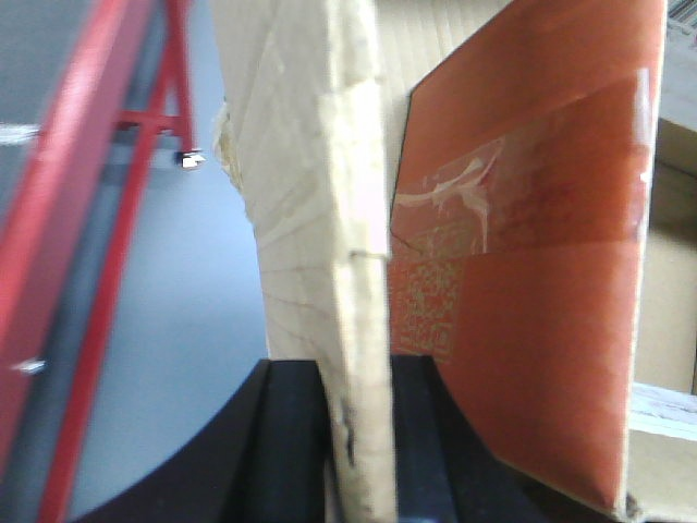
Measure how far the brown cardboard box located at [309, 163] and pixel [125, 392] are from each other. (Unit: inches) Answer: Around 40.6 inches.
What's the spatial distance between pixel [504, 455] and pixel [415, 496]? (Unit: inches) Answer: Estimated: 4.9 inches.
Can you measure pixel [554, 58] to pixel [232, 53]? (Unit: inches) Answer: ~4.1 inches
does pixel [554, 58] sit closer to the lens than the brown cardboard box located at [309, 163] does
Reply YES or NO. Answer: NO
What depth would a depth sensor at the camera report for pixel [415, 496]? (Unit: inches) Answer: Roughly 2.8 inches from the viewpoint.
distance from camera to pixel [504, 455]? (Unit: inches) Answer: Approximately 7.0 inches.
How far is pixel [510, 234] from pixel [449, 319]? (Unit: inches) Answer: Roughly 1.9 inches.
